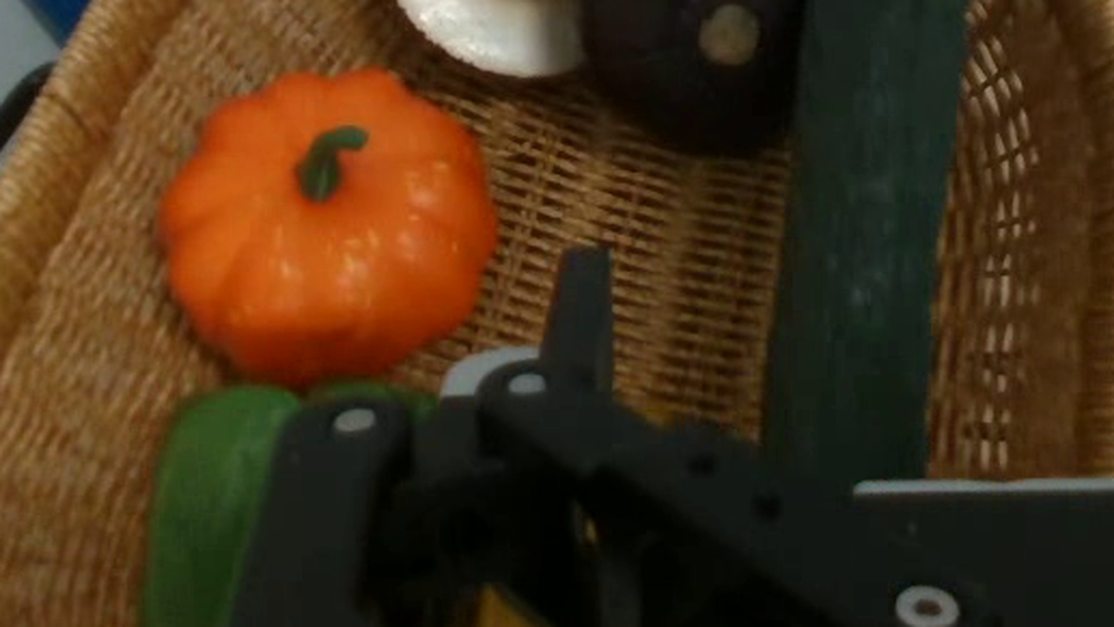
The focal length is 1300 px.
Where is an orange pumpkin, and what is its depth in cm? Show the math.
Location: (326, 220)
Opposite edges: (165, 256), (489, 195)
Size in the image = √((489 − 165)² + (256 − 195)²) = 330 px
Actual size ≈ 8.0 cm
Depth = focal length × actual size ÷ size in the image = 1300 × 8.0 ÷ 330 = 31.5 cm
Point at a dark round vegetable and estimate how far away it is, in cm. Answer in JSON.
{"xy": [694, 16], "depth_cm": 32.8}
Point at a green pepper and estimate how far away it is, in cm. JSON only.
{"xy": [210, 531], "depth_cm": 26.8}
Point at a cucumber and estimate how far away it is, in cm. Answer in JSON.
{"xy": [888, 67], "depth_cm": 29.4}
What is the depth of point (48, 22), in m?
0.634
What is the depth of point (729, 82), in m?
0.333
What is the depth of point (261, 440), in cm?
27.3
